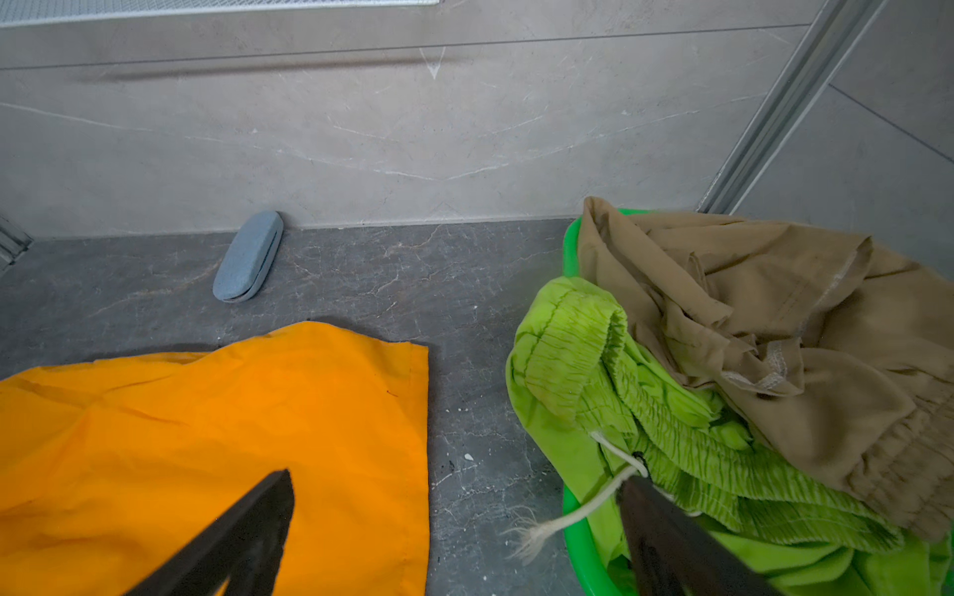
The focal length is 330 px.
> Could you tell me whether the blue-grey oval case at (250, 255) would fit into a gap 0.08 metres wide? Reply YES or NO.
YES
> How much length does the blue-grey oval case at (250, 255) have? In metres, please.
Looks like 0.152 metres.
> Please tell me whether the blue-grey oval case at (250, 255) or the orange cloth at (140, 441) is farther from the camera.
That's the blue-grey oval case.
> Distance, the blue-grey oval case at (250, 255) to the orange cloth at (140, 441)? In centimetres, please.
~23.5 centimetres
